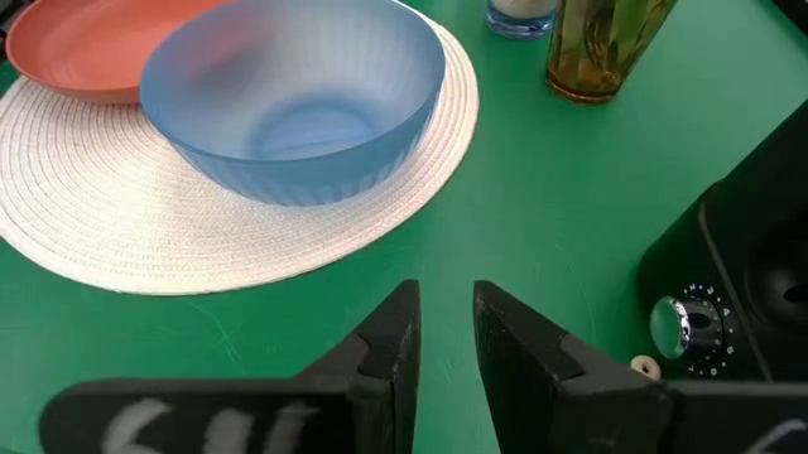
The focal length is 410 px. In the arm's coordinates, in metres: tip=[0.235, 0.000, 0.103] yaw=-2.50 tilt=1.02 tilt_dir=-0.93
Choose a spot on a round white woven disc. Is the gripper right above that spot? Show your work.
Round white woven disc: at (116, 216)
Where the gripper would land: (428, 405)
Error right in the image: about -0.194 m
Error up in the image: about 0.109 m
Image right, in the arm's axes = (cos(yaw), sin(yaw)) = (cos(-2.50), sin(-2.50)) = (-0.801, -0.598)
Image up, in the arm's axes = (-sin(yaw), cos(yaw)) = (0.598, -0.801)
Move = error right * image right + error up * image up = -0.194 * (-0.801, -0.598) + 0.109 * (0.598, -0.801) = (0.221, 0.029) m
New position = tip + move = (0.235, 0.000) + (0.221, 0.029) = (0.456, 0.029) m
Length of the move = sqrt(0.221^2 + 0.029^2) = 0.223 m
Lined up (within 0.02 m)? 0.223 >= 0.02, so no
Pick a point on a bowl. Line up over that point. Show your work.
Bowl: at (291, 86)
Where the gripper would land: (428, 405)
Error right in the image: about -0.100 m
Error up in the image: about 0.225 m
Image right, in the arm's axes = (cos(yaw), sin(yaw)) = (cos(-2.50), sin(-2.50)) = (-0.801, -0.598)
Image up, in the arm's axes = (-sin(yaw), cos(yaw)) = (0.598, -0.801)
Move = error right * image right + error up * image up = -0.100 * (-0.801, -0.598) + 0.225 * (0.598, -0.801) = (0.215, -0.120) m
New position = tip + move = (0.235, 0.000) + (0.215, -0.120) = (0.450, -0.120) m
Length of the move = sqrt(0.215^2 + (-0.120)^2) = 0.246 m
Lined up already (within 0.02 m)? 0.246 >= 0.02, so no
